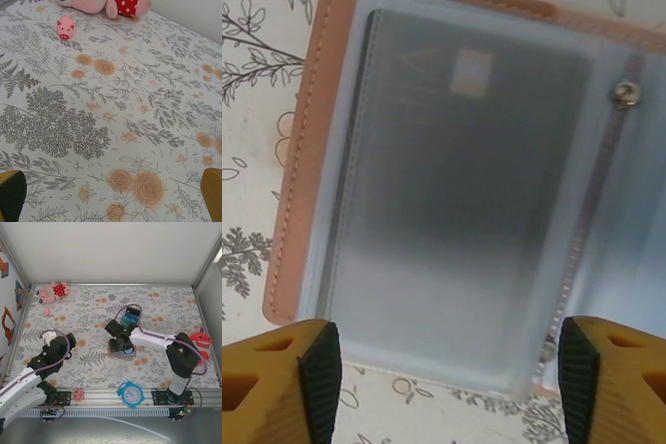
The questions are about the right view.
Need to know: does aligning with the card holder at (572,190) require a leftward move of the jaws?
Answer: no
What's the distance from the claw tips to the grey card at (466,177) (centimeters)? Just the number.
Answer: 4.4
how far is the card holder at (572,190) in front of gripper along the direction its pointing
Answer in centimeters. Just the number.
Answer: 4.4
